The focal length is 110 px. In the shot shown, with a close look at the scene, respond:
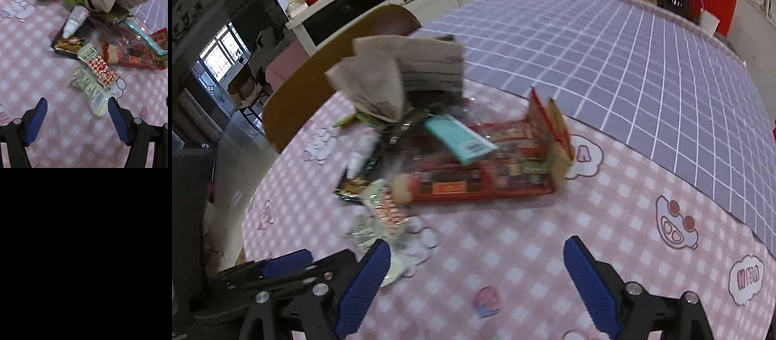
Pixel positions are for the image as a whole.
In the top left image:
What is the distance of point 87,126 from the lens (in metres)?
0.156

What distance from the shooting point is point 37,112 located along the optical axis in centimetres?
8.9

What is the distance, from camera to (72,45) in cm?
15.9

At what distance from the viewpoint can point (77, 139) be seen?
14.8 centimetres

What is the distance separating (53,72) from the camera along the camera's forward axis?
15.6 centimetres

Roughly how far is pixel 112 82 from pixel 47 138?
0.123 m

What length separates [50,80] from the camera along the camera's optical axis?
15.3 centimetres

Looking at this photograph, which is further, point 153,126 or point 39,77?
point 39,77

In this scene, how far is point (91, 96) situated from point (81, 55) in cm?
6.3

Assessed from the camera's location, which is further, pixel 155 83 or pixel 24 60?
pixel 155 83

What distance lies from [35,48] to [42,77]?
47 mm

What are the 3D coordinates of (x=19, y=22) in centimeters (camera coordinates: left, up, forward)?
(11.3, 10.5, 15.2)

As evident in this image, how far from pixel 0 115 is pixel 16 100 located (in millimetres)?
37

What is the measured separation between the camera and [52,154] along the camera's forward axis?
5.25 inches

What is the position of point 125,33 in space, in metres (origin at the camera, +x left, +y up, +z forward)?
(-0.077, 0.089, 0.176)

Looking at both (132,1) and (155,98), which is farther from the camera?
(155,98)

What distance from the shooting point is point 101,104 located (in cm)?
16.7
